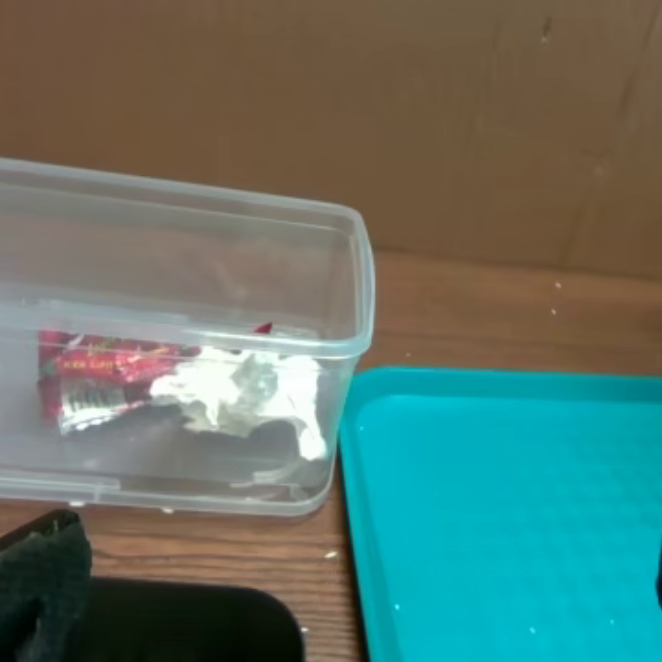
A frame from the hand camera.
Query: Going 30 cm along the direction the fingers point: short of the teal tray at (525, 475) still? Yes or no?
Result: no
Query: Is the teal tray positioned to the left or right of the gripper in this frame?
Result: For the teal tray, it's right.
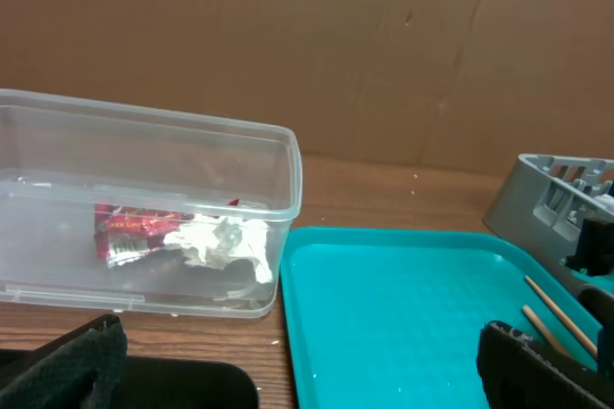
Query: Going 17 cm along the direction the fingers point: short of the teal tray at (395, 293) still? Yes or no?
Result: yes
Query: Is the teal tray positioned to the left or right of the gripper in this frame?
Result: For the teal tray, it's right.
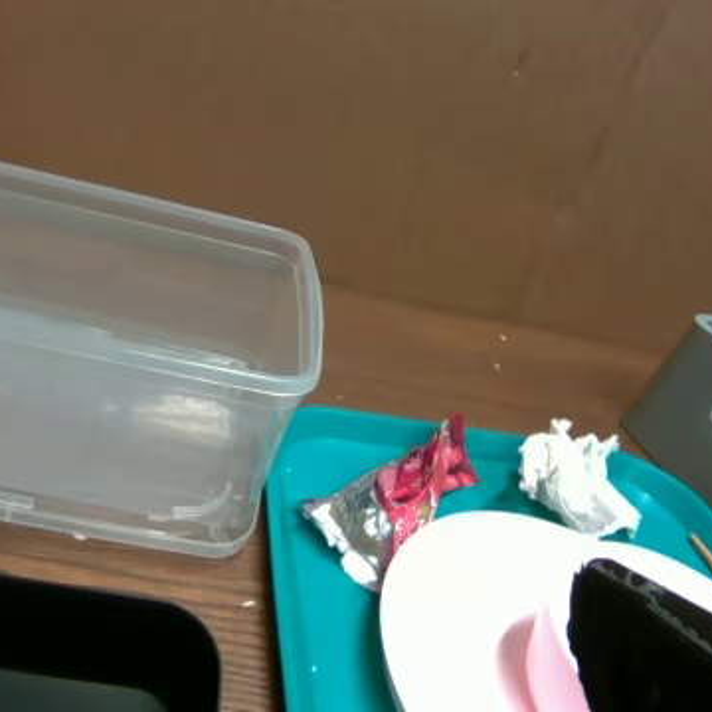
Query: Going 50 cm along the direction the fingers point: short of the teal tray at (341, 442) still? Yes or no?
Result: no
Query: Is the teal tray positioned to the left or right of the gripper in this frame?
Result: For the teal tray, it's right.
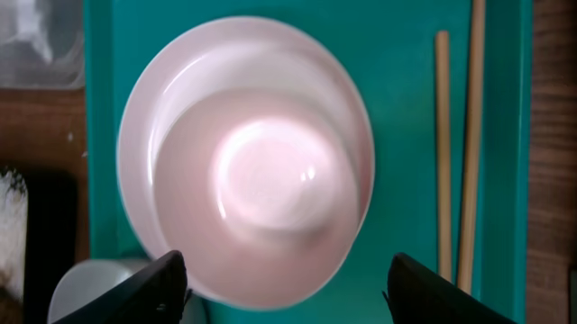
Query: Going 30 cm along the direction the fingers point: short of the teal tray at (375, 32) still? Yes or no?
Result: no
Query: Is the teal tray positioned to the left or right of the gripper in this frame?
Result: For the teal tray, it's right.
